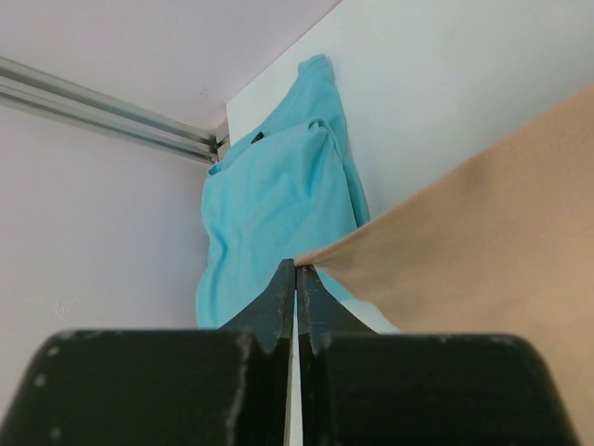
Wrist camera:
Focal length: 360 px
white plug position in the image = Not visible
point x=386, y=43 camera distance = 28.7 centimetres
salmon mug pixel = Can't see any salmon mug
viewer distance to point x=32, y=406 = 3.1 centimetres
